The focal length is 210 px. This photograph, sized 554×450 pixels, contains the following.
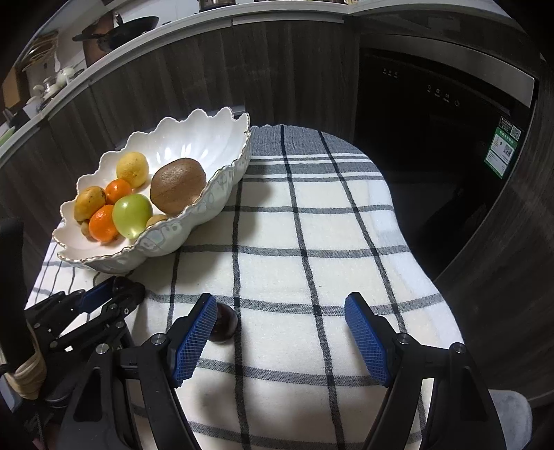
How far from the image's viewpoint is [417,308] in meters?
0.138

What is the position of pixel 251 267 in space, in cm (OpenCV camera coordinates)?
(-2.4, 2.5, 17.7)

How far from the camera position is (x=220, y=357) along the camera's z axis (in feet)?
0.428

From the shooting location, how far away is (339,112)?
67.1 cm

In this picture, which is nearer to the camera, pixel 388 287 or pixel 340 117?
pixel 388 287

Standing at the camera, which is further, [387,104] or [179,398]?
[387,104]

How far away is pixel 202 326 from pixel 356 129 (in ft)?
2.587

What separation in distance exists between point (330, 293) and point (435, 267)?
380mm

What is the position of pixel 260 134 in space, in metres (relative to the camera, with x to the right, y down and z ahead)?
(-0.034, -0.177, 0.336)

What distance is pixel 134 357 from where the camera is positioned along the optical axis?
0.205ft

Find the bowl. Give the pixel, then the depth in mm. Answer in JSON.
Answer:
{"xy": [194, 222], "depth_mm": 158}

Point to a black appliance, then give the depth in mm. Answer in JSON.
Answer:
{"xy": [433, 121], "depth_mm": 292}

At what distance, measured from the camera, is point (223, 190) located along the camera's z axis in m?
0.162

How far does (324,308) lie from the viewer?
0.489 feet

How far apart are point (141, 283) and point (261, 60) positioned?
0.703 metres

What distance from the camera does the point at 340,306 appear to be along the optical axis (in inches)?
5.84

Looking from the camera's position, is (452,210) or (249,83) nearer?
(452,210)

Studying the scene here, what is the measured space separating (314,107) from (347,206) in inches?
24.52

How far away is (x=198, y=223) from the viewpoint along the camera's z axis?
167mm
